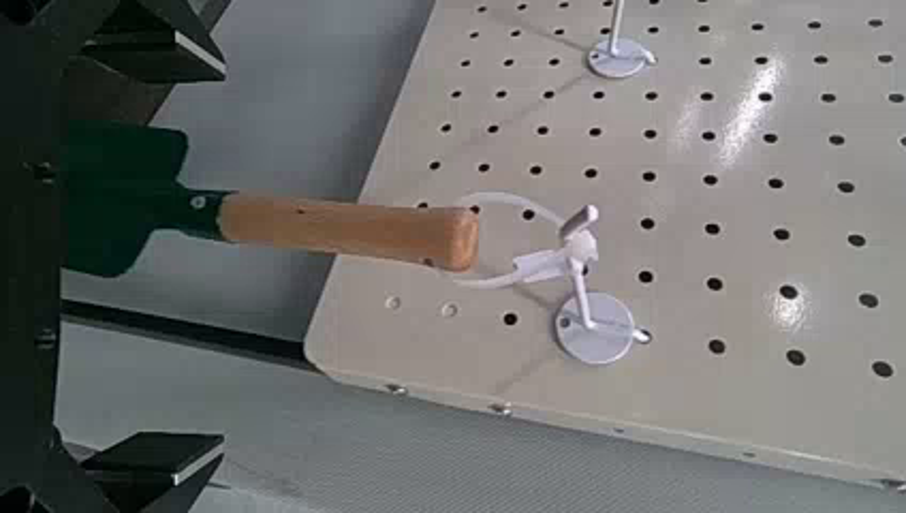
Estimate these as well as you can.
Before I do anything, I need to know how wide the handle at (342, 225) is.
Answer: 1.6 centimeters
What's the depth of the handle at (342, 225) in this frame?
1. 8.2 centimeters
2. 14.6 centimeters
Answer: 2
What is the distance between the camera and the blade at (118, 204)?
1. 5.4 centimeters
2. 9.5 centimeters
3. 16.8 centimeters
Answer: 3
